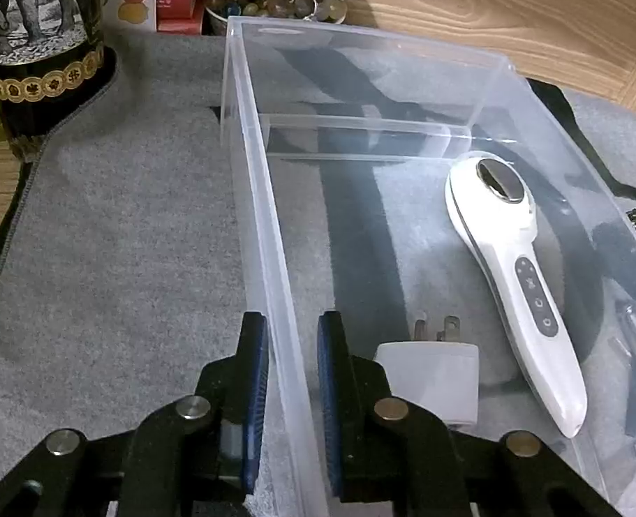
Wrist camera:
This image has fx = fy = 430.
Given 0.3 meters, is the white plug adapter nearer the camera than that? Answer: Yes
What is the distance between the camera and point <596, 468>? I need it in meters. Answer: ~0.16 meters
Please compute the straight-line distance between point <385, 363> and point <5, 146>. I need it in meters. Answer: ~0.25 meters
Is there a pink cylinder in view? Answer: No
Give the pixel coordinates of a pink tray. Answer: Not in the image
